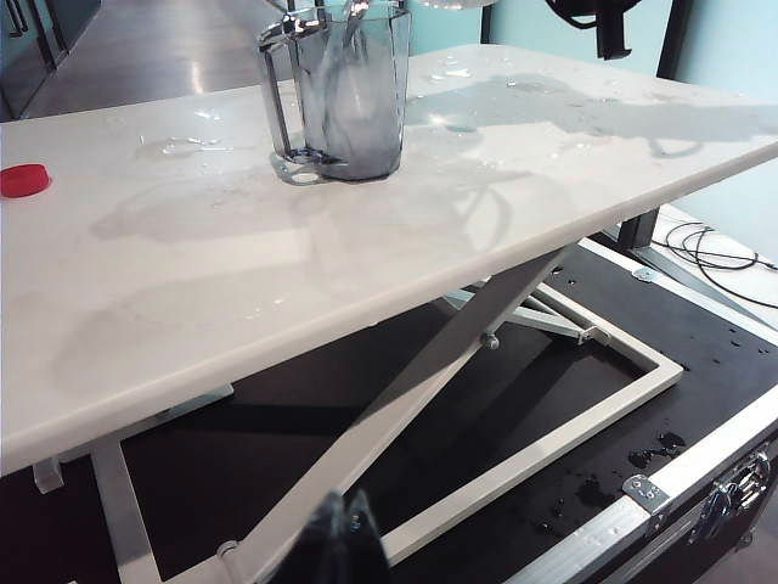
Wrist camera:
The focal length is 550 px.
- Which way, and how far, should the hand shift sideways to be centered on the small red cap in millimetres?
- left 254 millimetres
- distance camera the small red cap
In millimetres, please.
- 386 millimetres
